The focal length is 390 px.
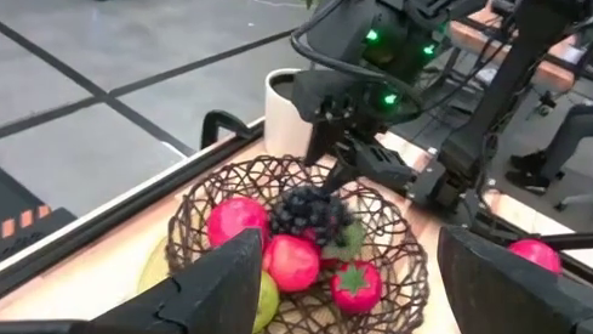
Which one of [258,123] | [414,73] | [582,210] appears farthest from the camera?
[582,210]

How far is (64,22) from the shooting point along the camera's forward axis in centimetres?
291.1

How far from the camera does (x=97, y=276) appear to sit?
19.48 inches

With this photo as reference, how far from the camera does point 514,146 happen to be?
262.2 centimetres

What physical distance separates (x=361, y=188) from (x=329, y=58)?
28.1 cm

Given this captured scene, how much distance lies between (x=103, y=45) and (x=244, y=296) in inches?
122.64

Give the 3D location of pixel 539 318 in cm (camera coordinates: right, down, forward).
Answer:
(4.0, 2.5, 6.1)

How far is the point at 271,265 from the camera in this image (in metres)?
0.48

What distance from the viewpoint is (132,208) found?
1.881 ft

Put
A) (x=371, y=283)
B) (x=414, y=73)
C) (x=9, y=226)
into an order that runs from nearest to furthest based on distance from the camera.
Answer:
(x=414, y=73), (x=371, y=283), (x=9, y=226)

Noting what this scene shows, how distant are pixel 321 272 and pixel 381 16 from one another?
14.01 inches

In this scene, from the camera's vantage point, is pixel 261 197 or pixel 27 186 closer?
pixel 261 197

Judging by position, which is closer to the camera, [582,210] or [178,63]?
[582,210]

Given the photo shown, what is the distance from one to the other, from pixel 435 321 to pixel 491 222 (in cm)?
26.5

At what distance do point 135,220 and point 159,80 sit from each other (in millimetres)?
2213

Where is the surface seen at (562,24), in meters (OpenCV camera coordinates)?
(0.338, -0.181, 0.485)

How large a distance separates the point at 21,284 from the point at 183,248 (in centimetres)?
19.6

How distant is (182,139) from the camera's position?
7.135ft

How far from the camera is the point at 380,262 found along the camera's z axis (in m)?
0.55

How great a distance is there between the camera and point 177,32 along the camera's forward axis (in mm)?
3200

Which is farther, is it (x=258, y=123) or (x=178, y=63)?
(x=178, y=63)

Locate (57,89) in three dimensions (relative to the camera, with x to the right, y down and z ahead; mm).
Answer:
(-1346, -437, 2275)

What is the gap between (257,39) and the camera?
3.46m
